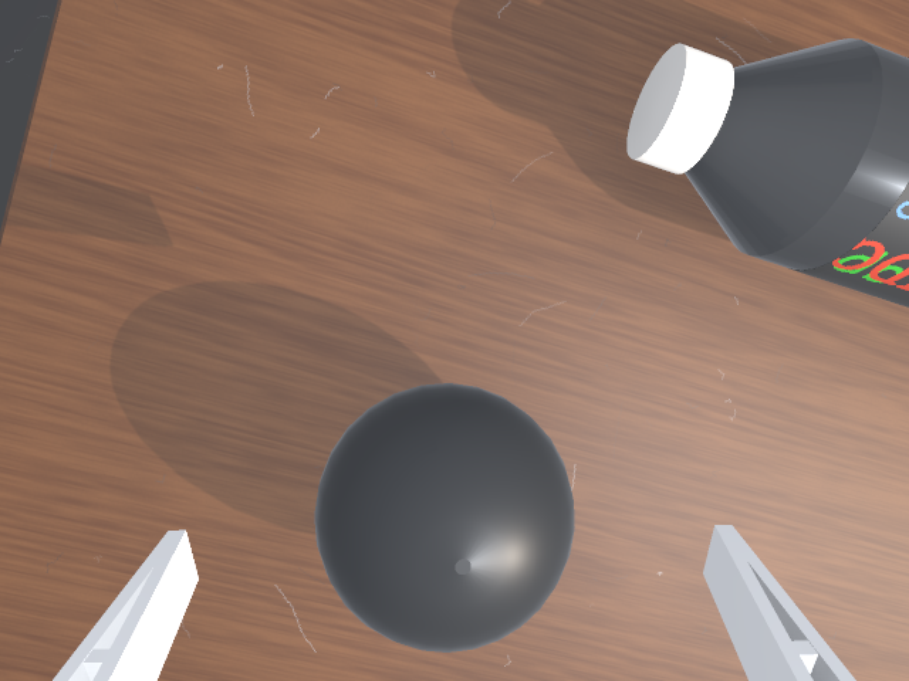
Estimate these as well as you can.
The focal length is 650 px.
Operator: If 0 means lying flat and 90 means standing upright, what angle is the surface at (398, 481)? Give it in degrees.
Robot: 37 degrees
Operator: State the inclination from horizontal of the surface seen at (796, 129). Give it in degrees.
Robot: 33 degrees
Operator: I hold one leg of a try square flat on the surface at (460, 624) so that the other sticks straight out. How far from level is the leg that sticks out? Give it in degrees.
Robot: 65 degrees
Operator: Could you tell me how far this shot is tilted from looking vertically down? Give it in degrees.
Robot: 9 degrees
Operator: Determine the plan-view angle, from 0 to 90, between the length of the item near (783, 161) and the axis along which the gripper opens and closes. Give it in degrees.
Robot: 17 degrees
